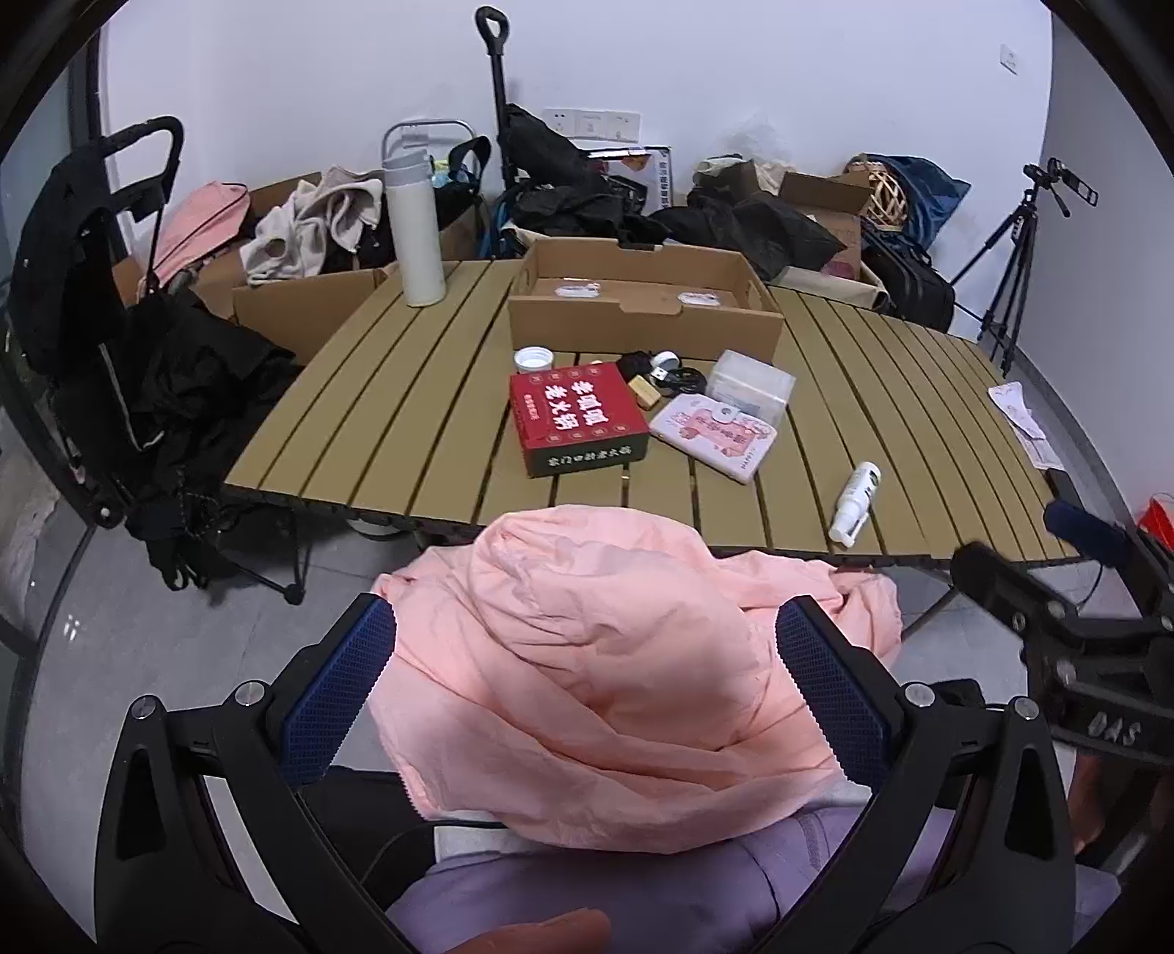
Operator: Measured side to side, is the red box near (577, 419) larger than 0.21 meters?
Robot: No.
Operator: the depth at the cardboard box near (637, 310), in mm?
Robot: 463
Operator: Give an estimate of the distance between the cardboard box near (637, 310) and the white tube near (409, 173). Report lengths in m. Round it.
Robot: 0.34
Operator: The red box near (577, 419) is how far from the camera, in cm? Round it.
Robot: 38
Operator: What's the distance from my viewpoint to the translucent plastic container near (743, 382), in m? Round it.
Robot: 0.42
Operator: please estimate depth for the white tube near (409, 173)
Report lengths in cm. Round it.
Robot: 44
